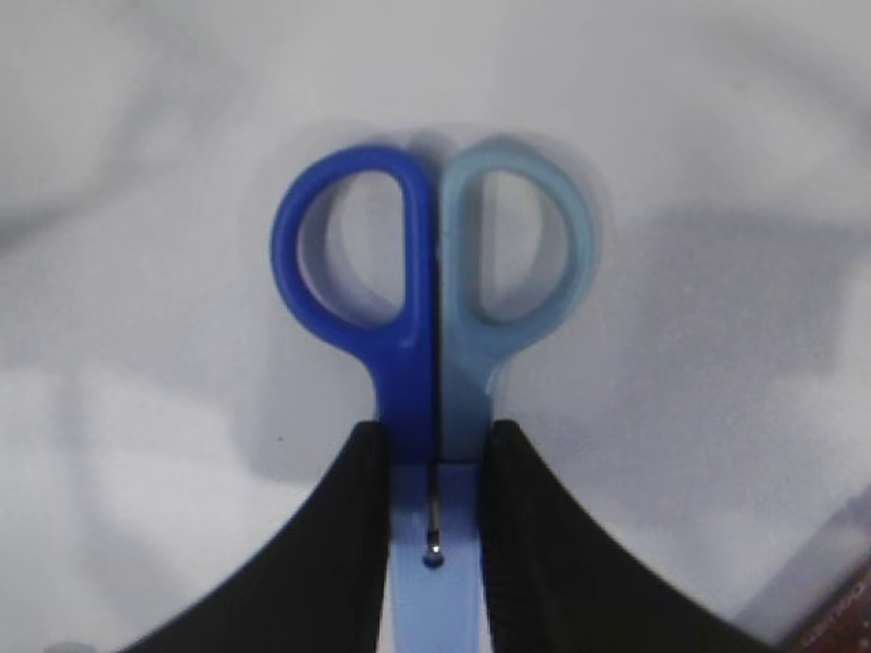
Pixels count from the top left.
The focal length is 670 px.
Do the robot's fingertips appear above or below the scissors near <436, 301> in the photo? In the photo, the robot's fingertips are below the scissors near <436, 301>.
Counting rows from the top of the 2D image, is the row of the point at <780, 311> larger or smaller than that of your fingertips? The row number is smaller for the point at <780, 311>.
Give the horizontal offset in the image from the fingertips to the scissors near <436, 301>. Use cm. Roughly 0.1 cm to the right.
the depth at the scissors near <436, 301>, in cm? It's roughly 11.2 cm from the lens.
